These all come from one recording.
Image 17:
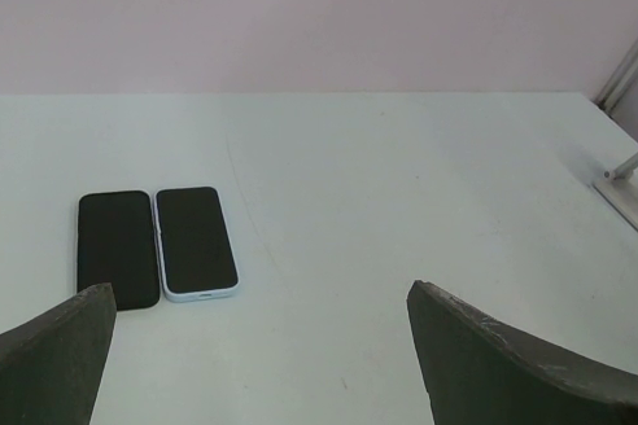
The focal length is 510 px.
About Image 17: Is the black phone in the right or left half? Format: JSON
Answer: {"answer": "left"}
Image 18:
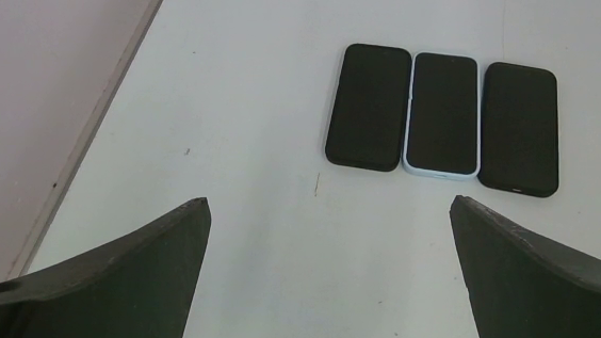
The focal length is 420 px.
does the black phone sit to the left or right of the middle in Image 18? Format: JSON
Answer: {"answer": "right"}
